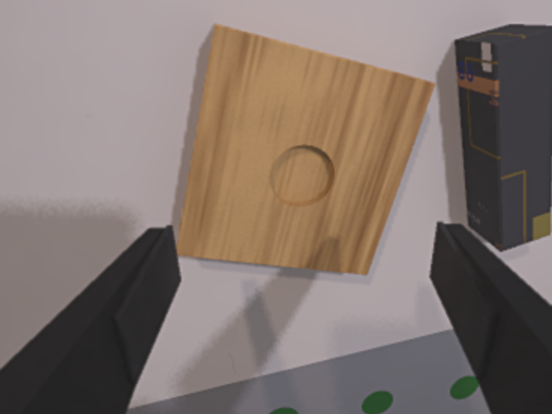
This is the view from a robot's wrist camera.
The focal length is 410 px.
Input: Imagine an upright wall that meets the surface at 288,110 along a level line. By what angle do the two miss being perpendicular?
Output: 0°
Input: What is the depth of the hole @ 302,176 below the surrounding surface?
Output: 4 millimeters
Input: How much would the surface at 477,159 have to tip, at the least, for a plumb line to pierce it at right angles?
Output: 90°
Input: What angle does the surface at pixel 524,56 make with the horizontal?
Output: 0°
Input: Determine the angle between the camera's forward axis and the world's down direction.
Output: 27°
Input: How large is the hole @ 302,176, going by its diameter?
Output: 23 millimeters
